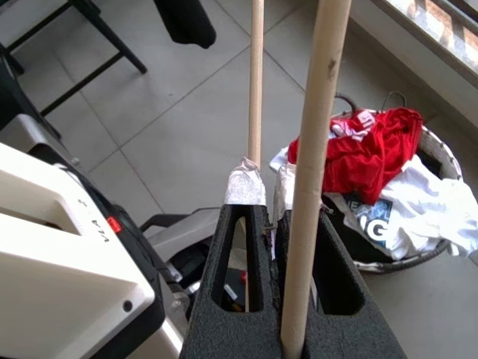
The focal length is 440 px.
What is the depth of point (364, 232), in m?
0.900
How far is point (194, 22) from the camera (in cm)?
91.6
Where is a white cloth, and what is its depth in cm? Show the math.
Position in the image: (423, 212)
Edges: (366, 238), (471, 192)
Apparent size = √((471 - 366)² + (238 - 192)²) = 115 px
Physical size ≈ 22.0 cm
Distance = focal length × physical size / apparent size = 440 × 22.0 / 115 = 84.2 cm
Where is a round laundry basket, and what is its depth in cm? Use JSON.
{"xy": [372, 261], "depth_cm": 90.6}
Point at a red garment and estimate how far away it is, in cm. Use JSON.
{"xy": [366, 161], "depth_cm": 85.7}
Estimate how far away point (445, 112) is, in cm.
125.2
